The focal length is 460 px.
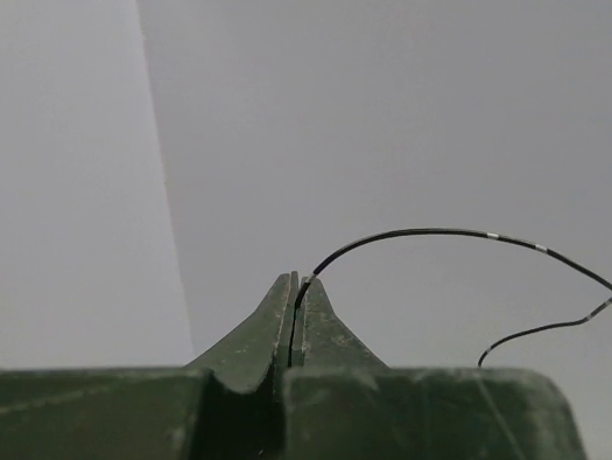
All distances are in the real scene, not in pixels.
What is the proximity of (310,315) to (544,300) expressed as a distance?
707mm

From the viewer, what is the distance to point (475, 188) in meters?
0.605

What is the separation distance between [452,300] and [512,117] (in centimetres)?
31.2

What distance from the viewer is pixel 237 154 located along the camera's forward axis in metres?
0.660

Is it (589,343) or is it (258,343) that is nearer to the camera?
(258,343)

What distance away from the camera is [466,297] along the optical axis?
723 mm

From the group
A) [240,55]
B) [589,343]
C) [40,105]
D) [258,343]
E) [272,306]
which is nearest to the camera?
[258,343]

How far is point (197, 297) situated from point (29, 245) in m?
0.372

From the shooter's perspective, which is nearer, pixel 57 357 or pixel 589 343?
pixel 57 357

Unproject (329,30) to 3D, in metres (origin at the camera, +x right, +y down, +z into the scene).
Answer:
(0.028, -0.241, 0.551)

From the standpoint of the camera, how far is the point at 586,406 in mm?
756

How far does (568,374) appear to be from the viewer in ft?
2.403

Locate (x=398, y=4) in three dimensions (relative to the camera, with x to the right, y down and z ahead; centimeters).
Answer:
(10.6, -25.9, 52.0)

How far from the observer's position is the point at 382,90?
0.569 m

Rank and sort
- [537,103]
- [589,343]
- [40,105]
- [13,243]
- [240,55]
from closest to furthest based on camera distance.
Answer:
[13,243], [40,105], [537,103], [240,55], [589,343]

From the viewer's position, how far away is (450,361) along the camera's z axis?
2.549 ft

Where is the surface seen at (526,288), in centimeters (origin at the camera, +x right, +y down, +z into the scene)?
(34.3, 9.2, 69.6)

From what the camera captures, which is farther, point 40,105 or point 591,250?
point 591,250

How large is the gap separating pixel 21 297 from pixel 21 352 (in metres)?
0.052

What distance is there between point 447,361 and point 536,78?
0.479 m

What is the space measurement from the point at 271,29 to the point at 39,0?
249 millimetres

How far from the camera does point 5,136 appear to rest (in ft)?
1.416

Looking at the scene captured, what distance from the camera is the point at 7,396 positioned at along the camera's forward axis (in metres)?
0.033
